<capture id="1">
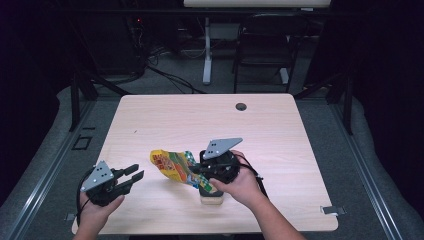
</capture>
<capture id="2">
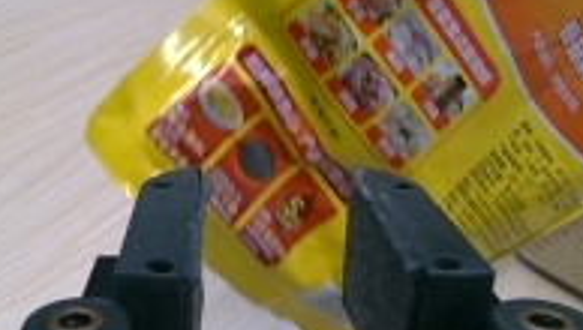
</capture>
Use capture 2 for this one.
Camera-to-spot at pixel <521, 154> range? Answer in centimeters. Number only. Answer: 16.7
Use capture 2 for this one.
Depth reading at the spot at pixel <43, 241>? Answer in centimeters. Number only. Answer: 29.4
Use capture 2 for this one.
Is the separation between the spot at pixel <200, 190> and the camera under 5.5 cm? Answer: no
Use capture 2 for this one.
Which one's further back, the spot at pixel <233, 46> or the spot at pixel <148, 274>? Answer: spot at pixel <233, 46>
